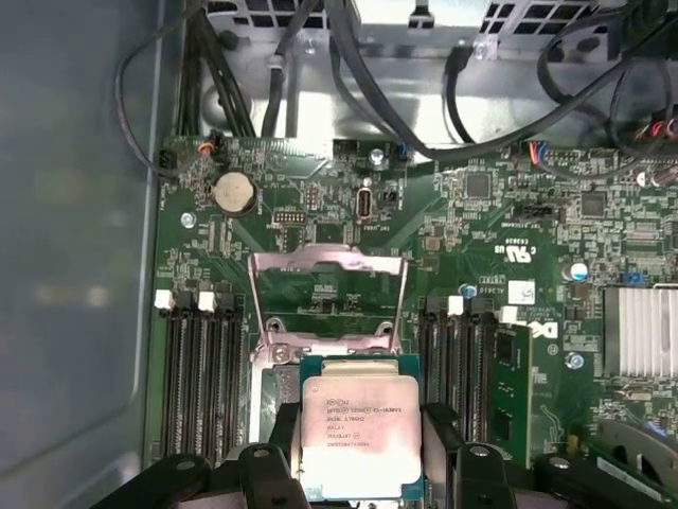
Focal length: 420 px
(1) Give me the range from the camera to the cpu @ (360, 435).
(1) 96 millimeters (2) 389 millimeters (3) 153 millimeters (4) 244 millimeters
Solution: 3
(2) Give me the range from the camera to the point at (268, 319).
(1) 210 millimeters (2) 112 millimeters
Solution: 1
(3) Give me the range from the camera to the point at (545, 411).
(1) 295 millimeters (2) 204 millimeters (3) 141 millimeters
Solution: 2
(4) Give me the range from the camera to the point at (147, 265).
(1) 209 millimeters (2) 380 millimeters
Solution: 1
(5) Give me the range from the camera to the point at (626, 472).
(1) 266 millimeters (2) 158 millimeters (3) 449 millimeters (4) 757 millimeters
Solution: 2
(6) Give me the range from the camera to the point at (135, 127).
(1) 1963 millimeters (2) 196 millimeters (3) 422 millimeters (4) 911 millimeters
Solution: 2
